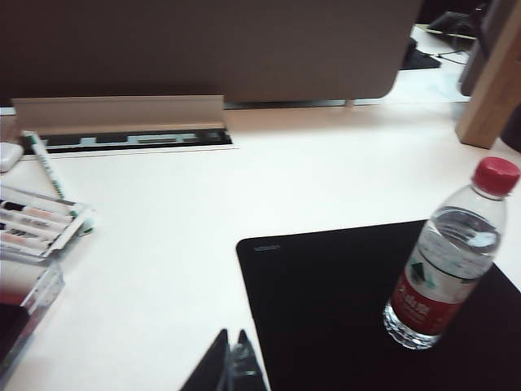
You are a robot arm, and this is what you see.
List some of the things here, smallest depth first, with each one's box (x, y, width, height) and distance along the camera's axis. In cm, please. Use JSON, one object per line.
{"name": "plastic water bottle", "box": [383, 157, 137, 192], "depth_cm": 32.3}
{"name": "white pen", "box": [1, 241, 43, 15], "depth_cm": 43.1}
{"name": "white pen", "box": [0, 231, 50, 19], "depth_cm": 44.2}
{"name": "black mouse pad", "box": [237, 221, 284, 170], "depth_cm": 44.6}
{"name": "white pen", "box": [0, 221, 60, 19], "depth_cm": 45.5}
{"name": "marker pen set", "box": [0, 186, 92, 76], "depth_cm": 46.3}
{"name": "clear plastic box", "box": [0, 185, 94, 79], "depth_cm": 46.6}
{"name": "white pen", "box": [0, 209, 67, 24], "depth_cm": 47.3}
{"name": "white computer mouse", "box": [0, 143, 24, 30], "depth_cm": 56.2}
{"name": "white pen", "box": [22, 130, 73, 105], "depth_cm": 58.0}
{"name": "wooden post", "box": [456, 0, 65, 148], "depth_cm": 72.8}

